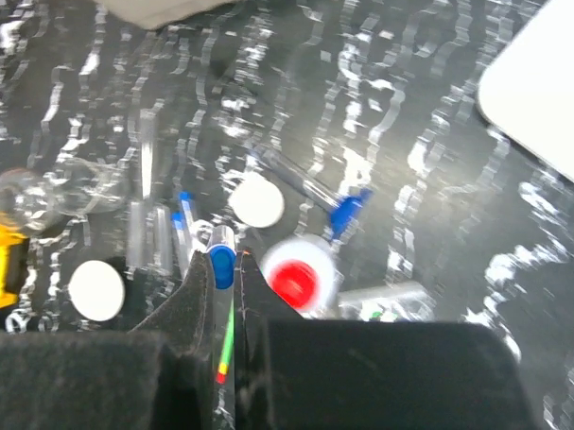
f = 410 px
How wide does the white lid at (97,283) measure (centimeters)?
The real width of the white lid at (97,283) is roughly 6.7cm.
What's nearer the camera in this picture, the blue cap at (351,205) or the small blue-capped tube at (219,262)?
Between the blue cap at (351,205) and the small blue-capped tube at (219,262), the lens is nearest to the small blue-capped tube.
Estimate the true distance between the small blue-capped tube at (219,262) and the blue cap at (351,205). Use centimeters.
The 3D distance between the small blue-capped tube at (219,262) and the blue cap at (351,205) comes to 25.6cm.
